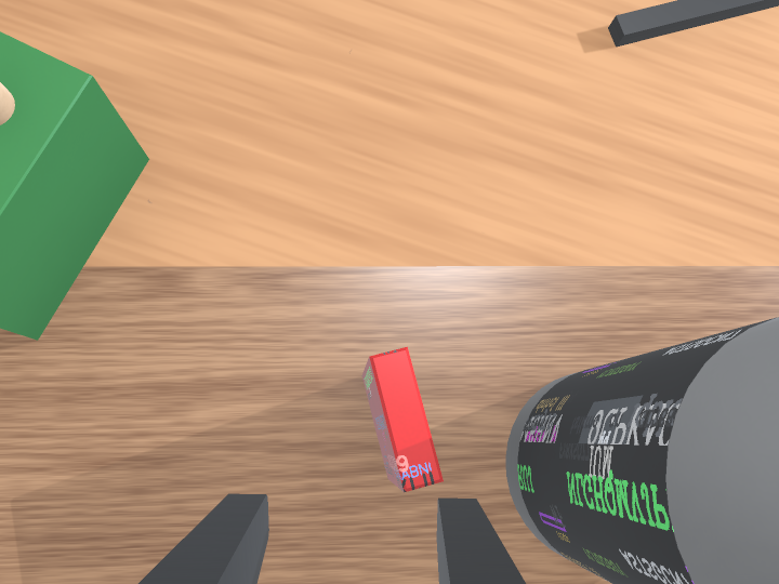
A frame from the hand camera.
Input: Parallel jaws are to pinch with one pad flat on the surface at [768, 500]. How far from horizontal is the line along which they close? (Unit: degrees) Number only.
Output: 26
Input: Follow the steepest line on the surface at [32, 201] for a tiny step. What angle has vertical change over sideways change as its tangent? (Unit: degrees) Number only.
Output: 90
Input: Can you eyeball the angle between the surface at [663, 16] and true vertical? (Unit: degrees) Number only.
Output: 90
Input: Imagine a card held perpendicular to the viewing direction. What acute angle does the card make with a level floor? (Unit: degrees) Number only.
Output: 13
